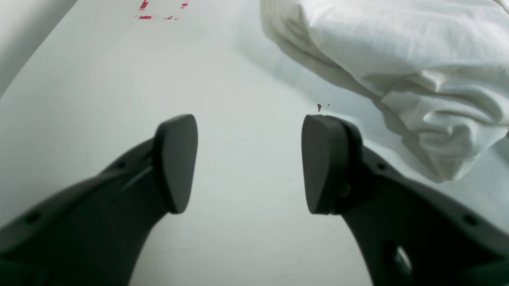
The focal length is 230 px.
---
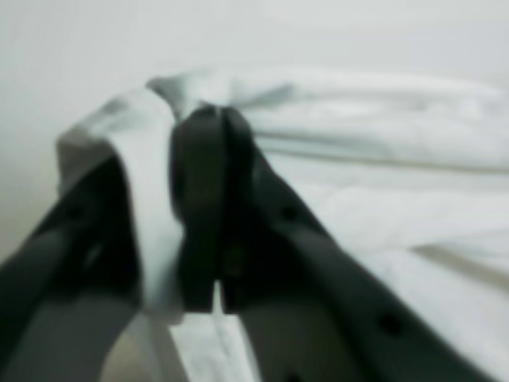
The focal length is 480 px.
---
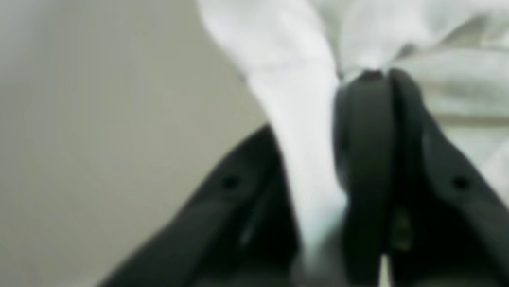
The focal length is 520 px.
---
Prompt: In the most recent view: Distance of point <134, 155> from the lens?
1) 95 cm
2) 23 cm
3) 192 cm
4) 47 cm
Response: 2

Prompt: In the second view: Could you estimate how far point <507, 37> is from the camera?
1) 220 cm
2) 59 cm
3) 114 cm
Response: 2

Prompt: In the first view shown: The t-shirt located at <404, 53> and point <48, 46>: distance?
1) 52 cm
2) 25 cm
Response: 1

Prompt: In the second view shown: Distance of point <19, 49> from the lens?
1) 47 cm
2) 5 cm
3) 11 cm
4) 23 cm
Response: 1

